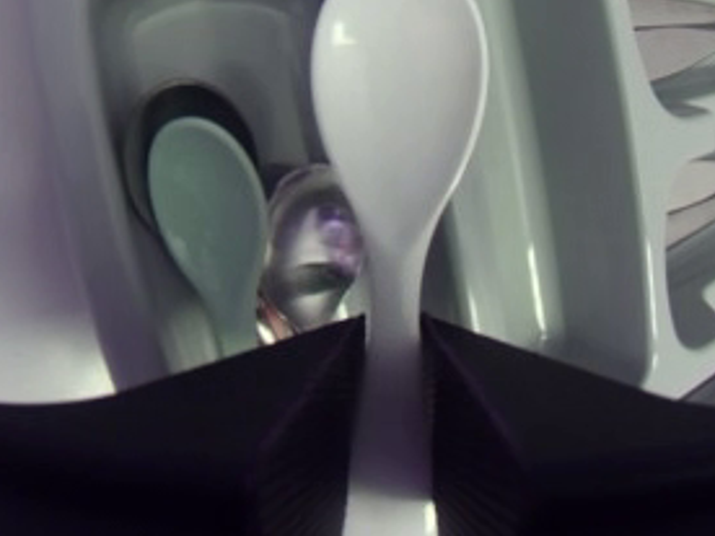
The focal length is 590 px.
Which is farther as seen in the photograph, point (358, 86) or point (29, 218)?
point (29, 218)

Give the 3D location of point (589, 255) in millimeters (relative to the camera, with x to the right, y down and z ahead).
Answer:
(59, -2, 143)

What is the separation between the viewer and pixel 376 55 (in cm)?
8.9

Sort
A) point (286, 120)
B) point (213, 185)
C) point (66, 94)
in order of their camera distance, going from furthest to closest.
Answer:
point (286, 120)
point (213, 185)
point (66, 94)

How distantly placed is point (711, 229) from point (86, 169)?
218 millimetres

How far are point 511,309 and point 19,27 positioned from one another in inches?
5.54

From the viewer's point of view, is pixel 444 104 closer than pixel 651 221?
Yes

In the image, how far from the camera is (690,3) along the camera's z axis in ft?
0.608

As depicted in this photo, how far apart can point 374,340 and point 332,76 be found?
0.043 metres

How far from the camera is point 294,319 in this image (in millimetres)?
128

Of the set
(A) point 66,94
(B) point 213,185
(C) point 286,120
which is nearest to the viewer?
(A) point 66,94

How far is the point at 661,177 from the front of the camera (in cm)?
12.7

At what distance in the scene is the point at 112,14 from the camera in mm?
101

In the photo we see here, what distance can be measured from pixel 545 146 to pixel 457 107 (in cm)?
6.1

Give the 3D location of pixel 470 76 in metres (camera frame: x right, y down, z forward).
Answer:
(0.018, -0.031, 0.090)

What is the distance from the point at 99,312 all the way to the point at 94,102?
3.5 centimetres

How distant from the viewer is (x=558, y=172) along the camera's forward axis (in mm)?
142

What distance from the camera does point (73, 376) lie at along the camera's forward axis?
4.82 inches

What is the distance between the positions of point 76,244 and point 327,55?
0.052m

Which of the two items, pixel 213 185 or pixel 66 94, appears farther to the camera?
pixel 213 185

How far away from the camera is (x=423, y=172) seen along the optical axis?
3.66 inches

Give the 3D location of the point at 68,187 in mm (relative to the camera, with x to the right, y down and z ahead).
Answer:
(-48, -12, 88)

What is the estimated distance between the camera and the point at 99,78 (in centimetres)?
8.9
